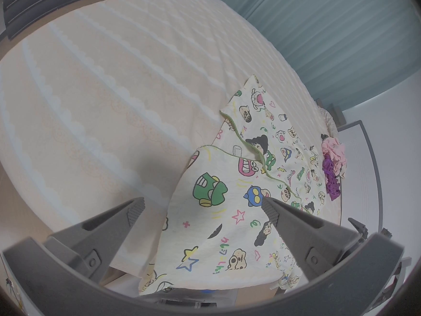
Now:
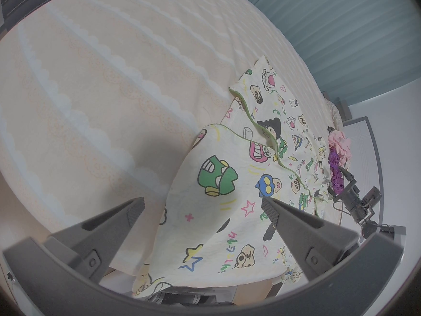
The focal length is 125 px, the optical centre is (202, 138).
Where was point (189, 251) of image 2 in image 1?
[187, 252]
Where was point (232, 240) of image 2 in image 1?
[224, 244]
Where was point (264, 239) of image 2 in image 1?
[255, 244]
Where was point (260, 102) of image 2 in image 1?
[249, 120]
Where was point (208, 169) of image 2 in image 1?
[201, 184]
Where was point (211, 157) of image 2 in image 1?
[204, 174]
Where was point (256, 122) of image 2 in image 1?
[244, 140]
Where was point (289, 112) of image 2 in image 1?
[278, 126]
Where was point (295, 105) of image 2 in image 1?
[284, 119]
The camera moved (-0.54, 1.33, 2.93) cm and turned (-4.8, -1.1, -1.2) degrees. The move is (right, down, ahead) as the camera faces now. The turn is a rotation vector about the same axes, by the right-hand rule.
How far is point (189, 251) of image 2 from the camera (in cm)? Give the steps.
Same point in image 1: (187, 252)
Lens distortion: too large to triangulate
Estimated depth ≈ 8.6 cm
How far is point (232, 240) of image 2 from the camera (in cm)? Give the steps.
Same point in image 1: (224, 244)
Lens distortion: too large to triangulate
Estimated depth ≈ 13.0 cm
